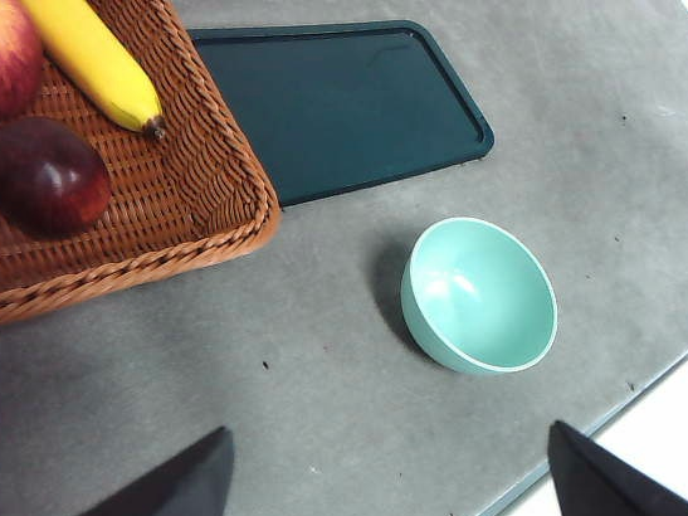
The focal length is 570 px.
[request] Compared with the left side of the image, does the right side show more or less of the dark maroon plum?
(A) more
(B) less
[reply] (B)
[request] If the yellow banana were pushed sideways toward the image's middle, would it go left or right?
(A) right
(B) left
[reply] (A)
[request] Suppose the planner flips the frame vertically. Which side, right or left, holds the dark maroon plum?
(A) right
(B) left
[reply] (B)
